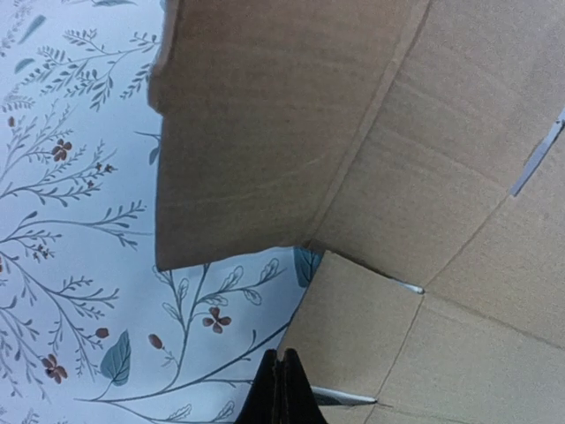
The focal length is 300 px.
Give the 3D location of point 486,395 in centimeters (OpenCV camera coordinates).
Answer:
(10.9, 9.9, 11.1)

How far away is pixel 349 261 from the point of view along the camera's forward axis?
119 mm

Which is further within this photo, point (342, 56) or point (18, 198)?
point (18, 198)

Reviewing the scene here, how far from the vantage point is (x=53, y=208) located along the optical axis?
0.135 metres

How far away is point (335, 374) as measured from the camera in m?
0.111

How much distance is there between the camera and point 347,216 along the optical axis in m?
0.107

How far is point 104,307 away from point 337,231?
0.387ft

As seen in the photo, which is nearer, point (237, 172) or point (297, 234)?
point (237, 172)

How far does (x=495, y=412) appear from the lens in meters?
0.109

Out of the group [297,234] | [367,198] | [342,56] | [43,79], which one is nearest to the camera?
[342,56]

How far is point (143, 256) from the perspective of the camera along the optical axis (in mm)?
131

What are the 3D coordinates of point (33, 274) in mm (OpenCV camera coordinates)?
(-141, 38, 130)

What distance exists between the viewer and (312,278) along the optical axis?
0.130m

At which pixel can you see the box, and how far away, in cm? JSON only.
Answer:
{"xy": [424, 177], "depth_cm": 8.9}

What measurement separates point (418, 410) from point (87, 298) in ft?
0.566

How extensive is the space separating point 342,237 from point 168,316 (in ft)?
0.284

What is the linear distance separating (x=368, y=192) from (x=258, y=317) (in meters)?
0.073

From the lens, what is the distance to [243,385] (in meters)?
0.123
